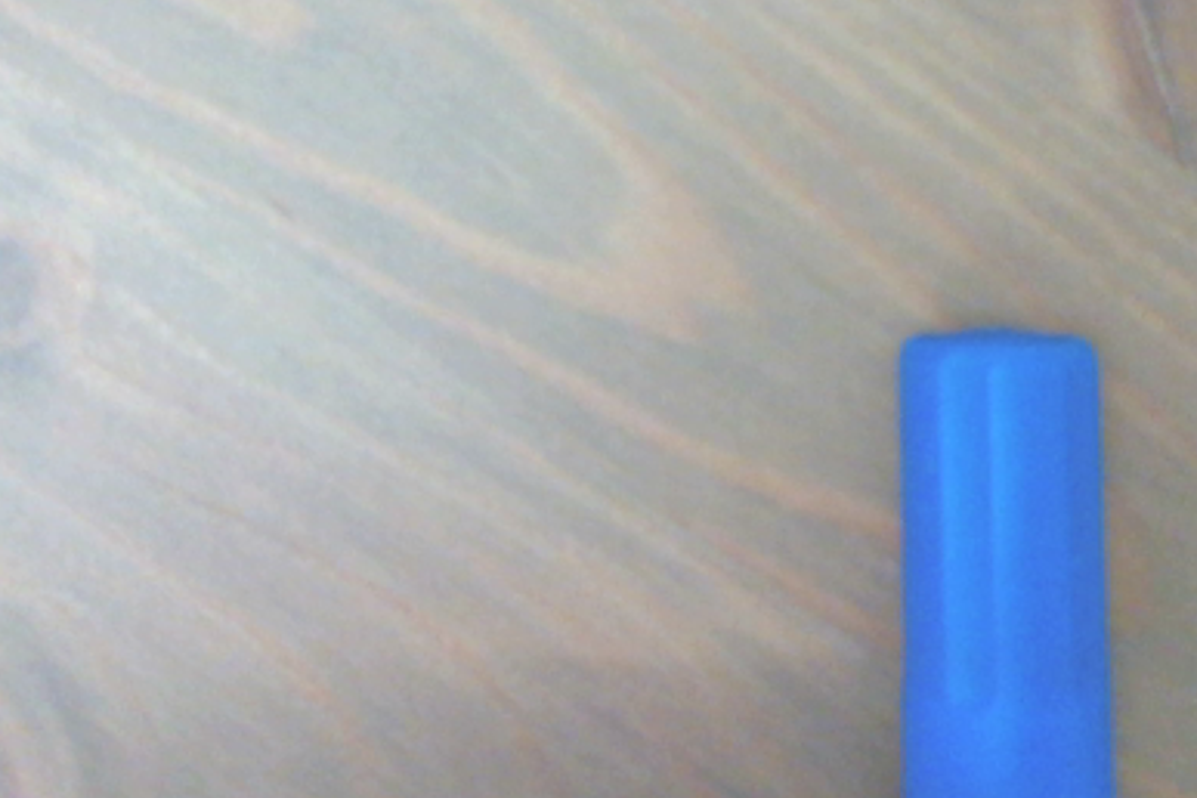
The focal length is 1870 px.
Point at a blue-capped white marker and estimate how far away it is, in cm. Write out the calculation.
Pixel: (1009, 790)
Edges: (906, 615), (1107, 613)
Size in pixels = √((1107 − 906)² + (615 − 613)²) = 201 px
Real size ≈ 1.4 cm
Distance from the camera = focal length × real size / size in pixels = 1870 × 1.4 / 201 = 13.0 cm
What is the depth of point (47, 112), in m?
0.144
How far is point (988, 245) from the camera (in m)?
0.147
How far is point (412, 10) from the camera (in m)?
0.145
